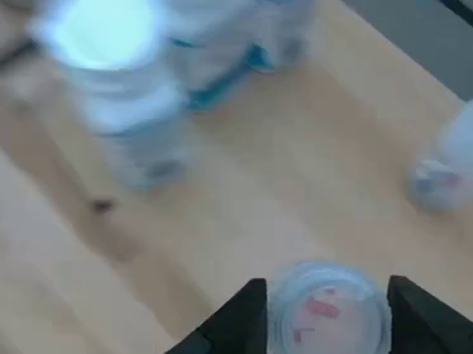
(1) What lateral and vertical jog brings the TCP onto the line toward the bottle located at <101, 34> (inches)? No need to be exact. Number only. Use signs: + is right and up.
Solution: [-3, 3]
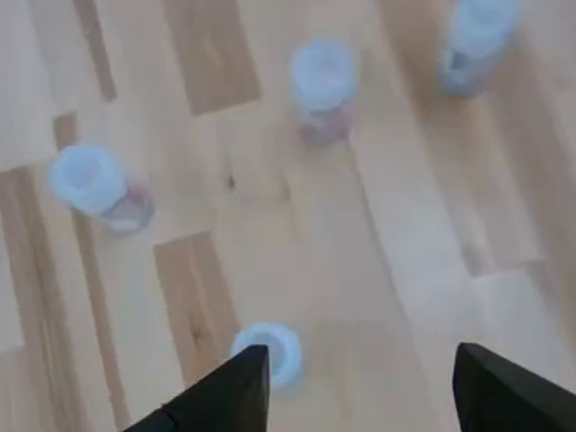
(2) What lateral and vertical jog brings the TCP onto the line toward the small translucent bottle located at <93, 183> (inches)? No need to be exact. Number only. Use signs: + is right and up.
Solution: [-5, 0]
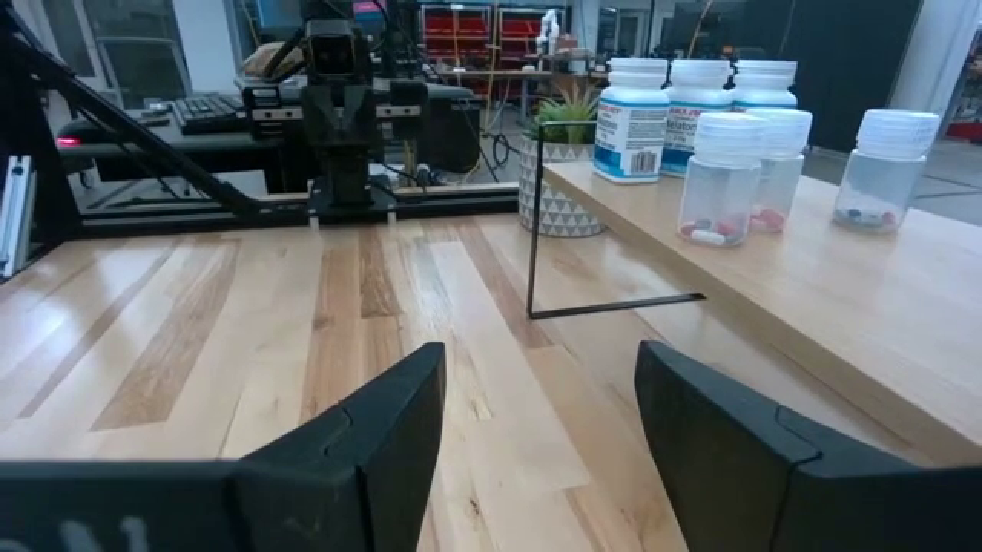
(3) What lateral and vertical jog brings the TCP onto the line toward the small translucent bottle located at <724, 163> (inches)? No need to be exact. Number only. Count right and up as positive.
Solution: [4, 1]
